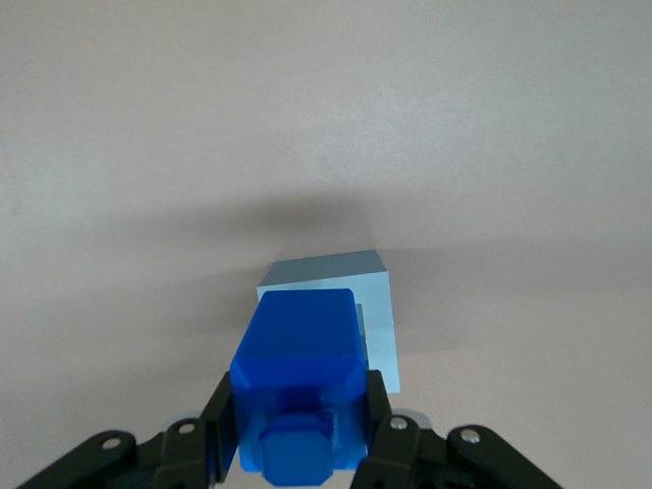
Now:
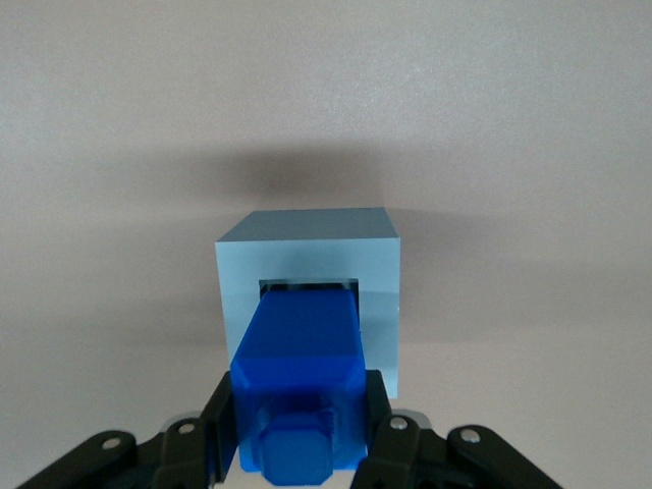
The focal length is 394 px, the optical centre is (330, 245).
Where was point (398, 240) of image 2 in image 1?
[387, 273]
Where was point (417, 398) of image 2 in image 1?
[418, 403]
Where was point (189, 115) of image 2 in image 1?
[221, 191]
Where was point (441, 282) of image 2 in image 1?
[427, 304]
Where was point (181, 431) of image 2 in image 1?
on the gripper
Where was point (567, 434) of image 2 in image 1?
[548, 423]
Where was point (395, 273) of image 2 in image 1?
[386, 298]
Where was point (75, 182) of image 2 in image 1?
[133, 248]
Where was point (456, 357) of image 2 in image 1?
[447, 364]
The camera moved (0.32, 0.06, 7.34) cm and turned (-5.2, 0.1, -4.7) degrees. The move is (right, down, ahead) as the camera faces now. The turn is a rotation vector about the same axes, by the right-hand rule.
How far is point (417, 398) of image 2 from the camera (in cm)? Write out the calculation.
Match in image 1: (418, 403)
Lens distortion: small
Corrected for the turn = (418, 403) rotated by (5.2, -0.1, 4.7) degrees = (403, 369)
Shift in y = 369 - 398 = -29 px
Pixels from centre = 369 - 245 = 124 px
Depth = (focal length * move down - pixels from centre * move ahead) / shift = (394 * 0.06 - 124 * 7.34) / (-29) = (23.64 - 910.16) / (-29) = -886.52 / (-29) = 30.6 cm
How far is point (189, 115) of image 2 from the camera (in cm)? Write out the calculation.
Match in image 1: (221, 191)
Lens distortion: small
Corrected for the turn = (221, 191) rotated by (5.2, -0.1, 4.7) degrees = (225, 145)
Shift in x = 225 - 189 = 36 px
Pixels from centre = 225 - 330 = -105 px
Depth = (focal length * move right - pixels from centre * move ahead) / shift = (394 * 0.32 - (-105) * 7.34) / 36 = (126.08 - (-770.7)) / 36 = 896.78 / 36 = 24.9 cm
